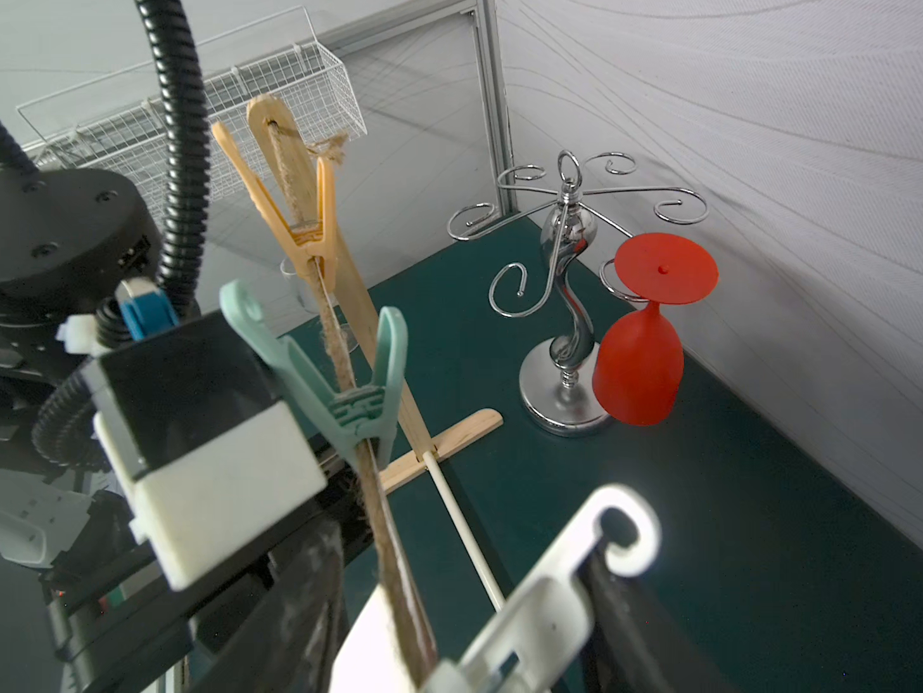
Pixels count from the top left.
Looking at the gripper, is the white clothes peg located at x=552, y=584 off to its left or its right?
right
